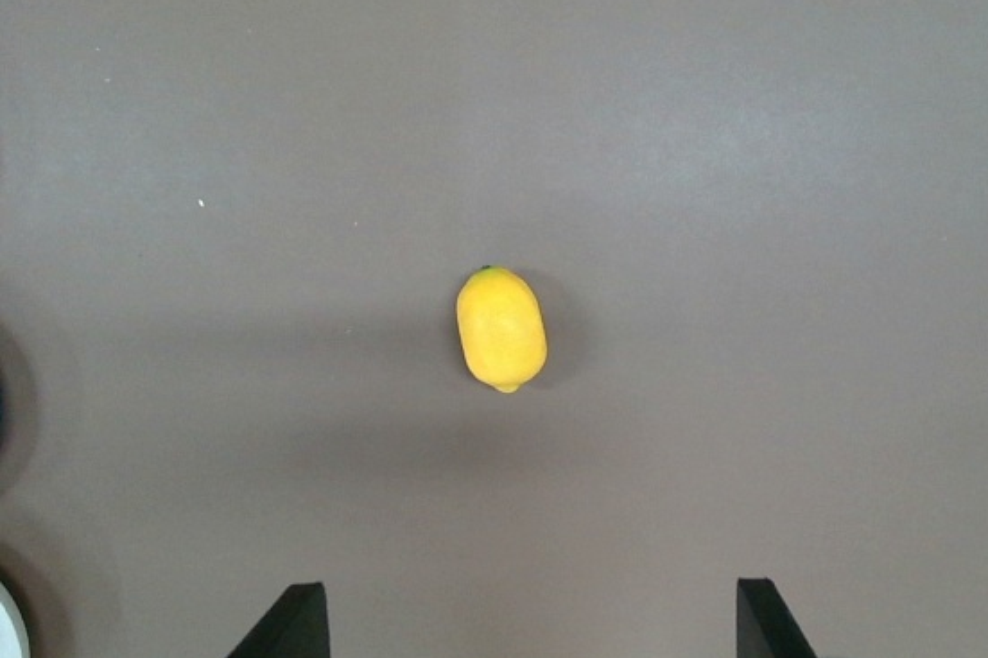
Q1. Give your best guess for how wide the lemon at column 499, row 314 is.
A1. Somewhere near 58 mm.

